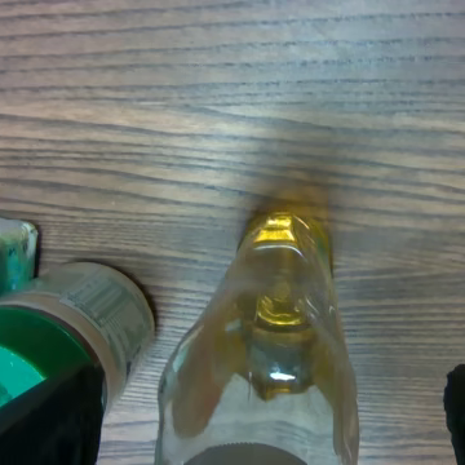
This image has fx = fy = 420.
> If the green lid were pushed to the left in the image, would it end up nearer the photo's centre? Format: JSON
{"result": "no"}
> Should a planner that only sees the left half of the picture be able to grasp the green lid? Format: JSON
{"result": "yes"}
